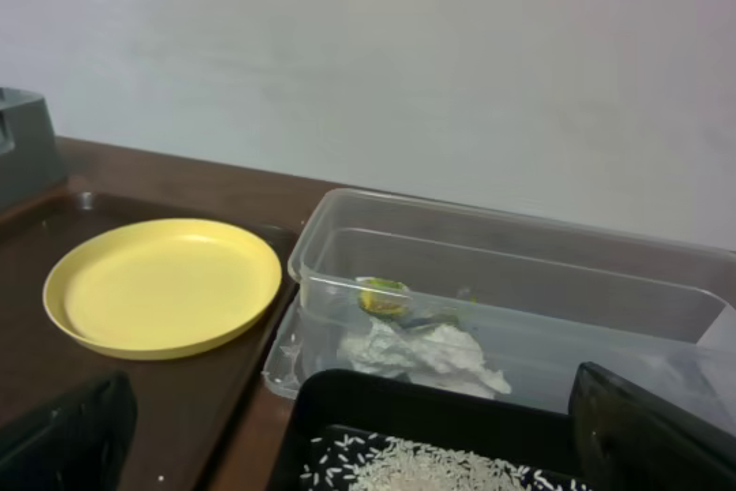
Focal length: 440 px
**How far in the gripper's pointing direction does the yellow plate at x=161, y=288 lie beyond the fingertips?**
10.1 in forward.

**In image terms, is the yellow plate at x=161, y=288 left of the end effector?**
yep

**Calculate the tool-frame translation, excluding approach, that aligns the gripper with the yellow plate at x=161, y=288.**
6.2 in left; 4.8 in down.

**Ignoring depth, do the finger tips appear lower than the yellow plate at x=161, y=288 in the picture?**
Yep.

